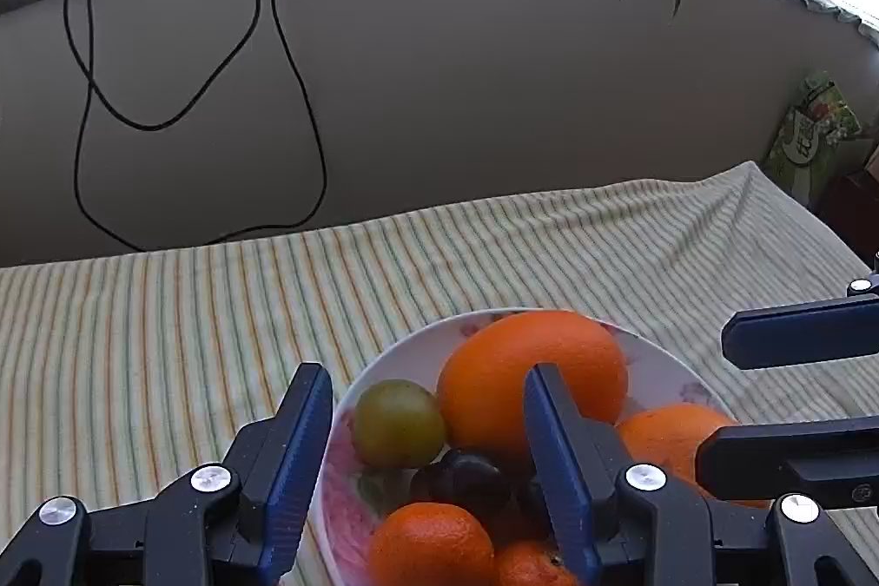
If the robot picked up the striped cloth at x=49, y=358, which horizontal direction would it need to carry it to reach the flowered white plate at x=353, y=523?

right

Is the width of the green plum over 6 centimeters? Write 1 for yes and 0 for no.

0

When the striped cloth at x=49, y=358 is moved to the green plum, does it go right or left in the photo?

right

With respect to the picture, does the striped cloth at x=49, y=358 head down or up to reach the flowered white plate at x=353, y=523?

down

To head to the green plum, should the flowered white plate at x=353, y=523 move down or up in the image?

up

